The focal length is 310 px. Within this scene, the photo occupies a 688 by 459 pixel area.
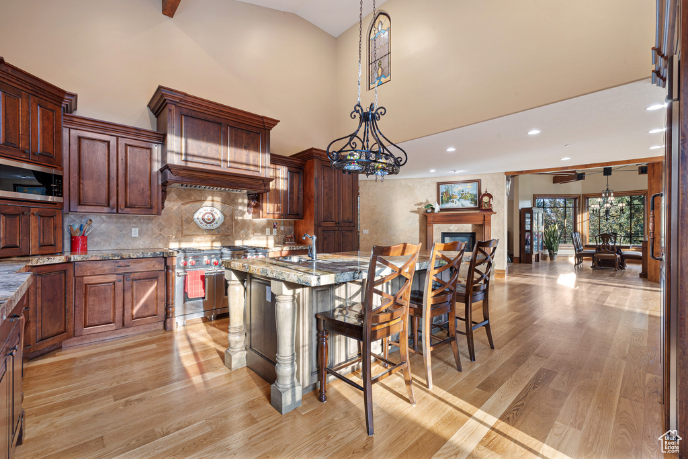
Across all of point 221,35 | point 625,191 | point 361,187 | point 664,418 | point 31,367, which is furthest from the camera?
point 625,191

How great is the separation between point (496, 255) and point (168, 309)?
672 cm

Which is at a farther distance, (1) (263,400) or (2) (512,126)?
(2) (512,126)

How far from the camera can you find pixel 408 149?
16.9 feet

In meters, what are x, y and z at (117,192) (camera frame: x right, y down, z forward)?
(-2.52, -0.41, 3.42)

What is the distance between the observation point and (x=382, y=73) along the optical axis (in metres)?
5.18

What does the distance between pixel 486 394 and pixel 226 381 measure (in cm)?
188

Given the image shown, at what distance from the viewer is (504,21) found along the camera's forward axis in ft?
11.9

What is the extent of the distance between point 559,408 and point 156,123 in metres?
5.01

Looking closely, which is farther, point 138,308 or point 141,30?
point 141,30

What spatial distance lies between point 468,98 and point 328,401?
12.6 feet

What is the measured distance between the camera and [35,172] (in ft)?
8.98

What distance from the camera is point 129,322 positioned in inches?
127

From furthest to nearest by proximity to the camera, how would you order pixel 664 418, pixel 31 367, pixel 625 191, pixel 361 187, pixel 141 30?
pixel 625 191 → pixel 361 187 → pixel 141 30 → pixel 31 367 → pixel 664 418

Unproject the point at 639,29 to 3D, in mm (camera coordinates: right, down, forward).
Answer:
(2691, -1814, 2797)

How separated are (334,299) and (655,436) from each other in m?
1.98

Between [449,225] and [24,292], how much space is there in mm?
7386

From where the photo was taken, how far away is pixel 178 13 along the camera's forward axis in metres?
4.25

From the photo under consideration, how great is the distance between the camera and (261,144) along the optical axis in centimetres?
434

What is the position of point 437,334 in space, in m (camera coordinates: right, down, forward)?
(1.01, 1.13, 3.31)

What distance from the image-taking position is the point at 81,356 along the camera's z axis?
2748 millimetres

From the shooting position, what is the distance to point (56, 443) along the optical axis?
163 cm

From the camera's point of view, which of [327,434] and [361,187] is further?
[361,187]
